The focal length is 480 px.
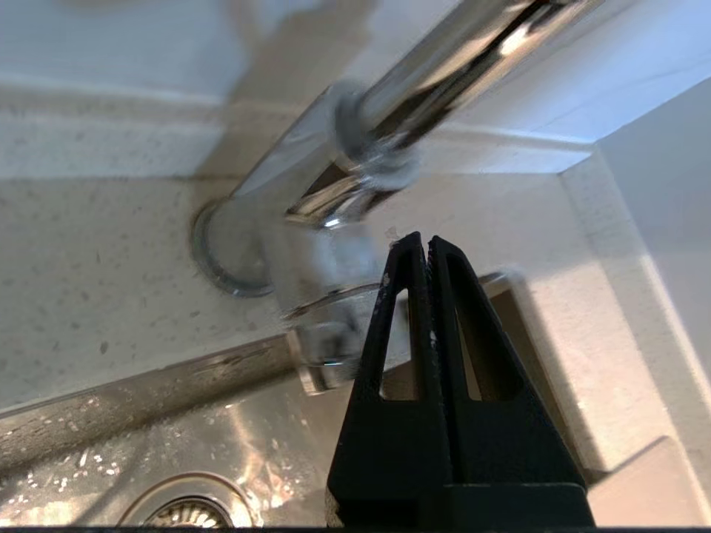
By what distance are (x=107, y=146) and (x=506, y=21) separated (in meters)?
0.172

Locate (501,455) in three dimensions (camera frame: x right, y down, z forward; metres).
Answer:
(0.023, 0.030, 0.074)

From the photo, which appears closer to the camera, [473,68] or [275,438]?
[473,68]

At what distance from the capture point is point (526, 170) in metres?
0.477

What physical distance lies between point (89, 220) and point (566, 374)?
365mm

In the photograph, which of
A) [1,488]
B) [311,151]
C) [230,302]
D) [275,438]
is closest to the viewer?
[311,151]

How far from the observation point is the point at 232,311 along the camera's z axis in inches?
9.40

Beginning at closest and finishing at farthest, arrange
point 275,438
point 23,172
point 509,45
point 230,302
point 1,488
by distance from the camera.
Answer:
point 509,45, point 23,172, point 230,302, point 1,488, point 275,438

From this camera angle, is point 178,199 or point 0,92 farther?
point 178,199

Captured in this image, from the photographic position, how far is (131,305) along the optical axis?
0.698 ft

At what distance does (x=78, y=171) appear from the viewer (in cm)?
21.5

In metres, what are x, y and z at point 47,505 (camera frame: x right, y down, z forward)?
(-0.214, 0.167, 0.344)

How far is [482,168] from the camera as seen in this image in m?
0.420

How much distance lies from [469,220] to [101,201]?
270 mm

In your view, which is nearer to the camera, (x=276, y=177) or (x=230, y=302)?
(x=276, y=177)

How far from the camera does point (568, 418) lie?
0.390 metres

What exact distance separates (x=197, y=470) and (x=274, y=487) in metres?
0.072

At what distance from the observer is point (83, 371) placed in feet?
0.646

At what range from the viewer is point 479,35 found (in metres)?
0.121

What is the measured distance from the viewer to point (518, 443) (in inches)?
2.99

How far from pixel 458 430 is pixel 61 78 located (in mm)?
183

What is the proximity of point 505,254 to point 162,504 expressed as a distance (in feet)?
1.130

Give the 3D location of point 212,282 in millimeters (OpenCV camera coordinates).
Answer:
(-68, 8, 236)
